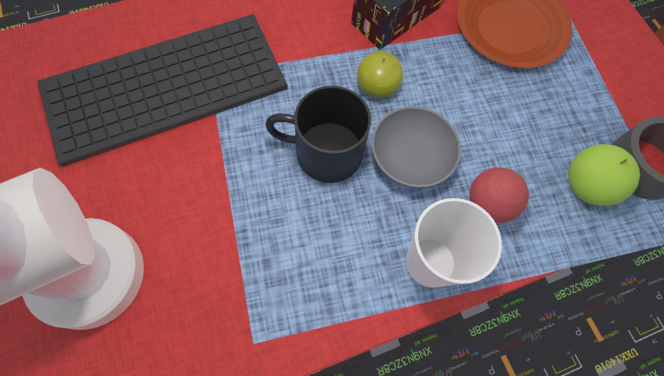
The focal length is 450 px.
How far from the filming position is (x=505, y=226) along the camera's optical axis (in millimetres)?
557

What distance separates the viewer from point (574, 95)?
632 millimetres

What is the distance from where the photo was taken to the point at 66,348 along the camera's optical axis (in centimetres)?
48.5

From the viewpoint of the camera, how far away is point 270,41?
0.64m

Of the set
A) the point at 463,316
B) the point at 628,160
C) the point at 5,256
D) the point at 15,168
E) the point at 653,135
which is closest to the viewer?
the point at 5,256

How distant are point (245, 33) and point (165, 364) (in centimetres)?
43.4

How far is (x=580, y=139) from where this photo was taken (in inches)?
23.87

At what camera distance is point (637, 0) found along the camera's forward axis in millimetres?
1776

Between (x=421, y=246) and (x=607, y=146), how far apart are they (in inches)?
9.91

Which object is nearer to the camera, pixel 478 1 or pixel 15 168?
pixel 15 168

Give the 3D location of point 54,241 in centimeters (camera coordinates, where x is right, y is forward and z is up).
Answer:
(-21.1, 34.0, -4.1)

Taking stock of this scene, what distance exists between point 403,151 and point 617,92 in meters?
0.33

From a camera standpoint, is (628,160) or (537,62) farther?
(537,62)

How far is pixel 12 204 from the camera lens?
33.5cm

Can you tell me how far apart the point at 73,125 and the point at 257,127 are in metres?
0.23

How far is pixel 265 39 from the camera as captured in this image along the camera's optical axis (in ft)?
2.06

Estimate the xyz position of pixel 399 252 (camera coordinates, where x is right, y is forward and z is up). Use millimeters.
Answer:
(81, 539, -78)
